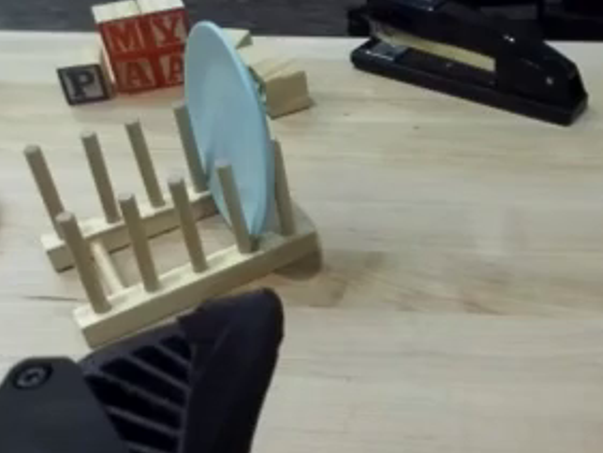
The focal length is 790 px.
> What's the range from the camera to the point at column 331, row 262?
437 millimeters
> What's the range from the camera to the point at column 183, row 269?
426 millimeters
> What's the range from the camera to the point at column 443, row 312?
395 millimeters
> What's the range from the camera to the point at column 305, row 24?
2701 millimeters
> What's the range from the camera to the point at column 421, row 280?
416 millimeters
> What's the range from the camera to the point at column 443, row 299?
402 millimeters
